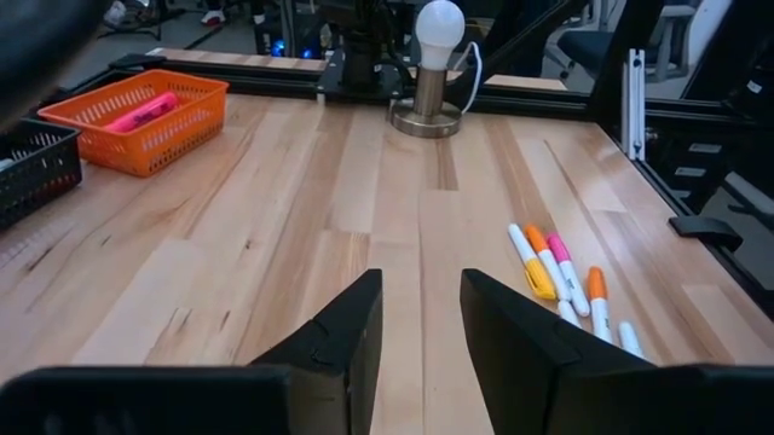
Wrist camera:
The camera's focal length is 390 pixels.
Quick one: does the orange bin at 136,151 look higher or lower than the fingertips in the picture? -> Higher
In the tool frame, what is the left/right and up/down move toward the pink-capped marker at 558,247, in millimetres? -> Right by 136 millimetres / down by 82 millimetres
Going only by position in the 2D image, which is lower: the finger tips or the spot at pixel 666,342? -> The spot at pixel 666,342
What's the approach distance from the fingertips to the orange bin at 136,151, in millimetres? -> 280 millimetres
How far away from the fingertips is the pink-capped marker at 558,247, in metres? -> 0.268 metres
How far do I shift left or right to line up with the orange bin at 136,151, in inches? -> Left by 10.1 inches
